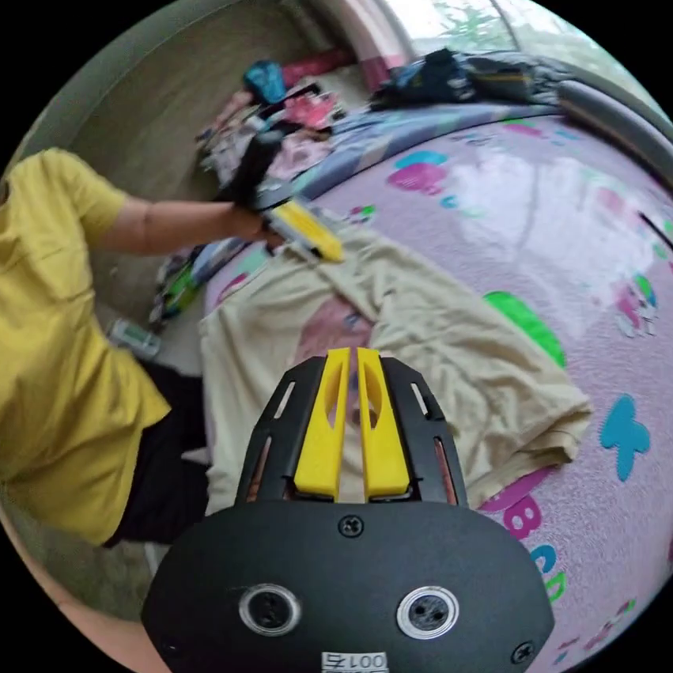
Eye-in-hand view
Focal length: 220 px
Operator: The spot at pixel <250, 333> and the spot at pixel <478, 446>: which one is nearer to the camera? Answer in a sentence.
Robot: Comparing the spot at pixel <250, 333> and the spot at pixel <478, 446>, the smaller distance from the camera belongs to the spot at pixel <478, 446>.
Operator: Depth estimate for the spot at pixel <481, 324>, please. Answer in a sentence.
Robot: The estimated depth of the spot at pixel <481, 324> from the camera is 24.3 cm.
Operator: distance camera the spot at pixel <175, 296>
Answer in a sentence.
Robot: The spot at pixel <175, 296> has a depth from the camera of 241.3 cm.
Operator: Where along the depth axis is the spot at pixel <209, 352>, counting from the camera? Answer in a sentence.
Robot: From the viewpoint of this photo, the spot at pixel <209, 352> is 51.5 cm away.
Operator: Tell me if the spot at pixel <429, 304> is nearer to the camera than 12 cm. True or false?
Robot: False.
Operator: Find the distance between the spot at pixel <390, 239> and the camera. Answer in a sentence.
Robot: The depth of the spot at pixel <390, 239> is 41.3 cm.
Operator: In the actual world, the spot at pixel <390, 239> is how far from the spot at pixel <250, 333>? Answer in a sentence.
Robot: The direct distance between the spot at pixel <390, 239> and the spot at pixel <250, 333> works out to 34.5 cm.
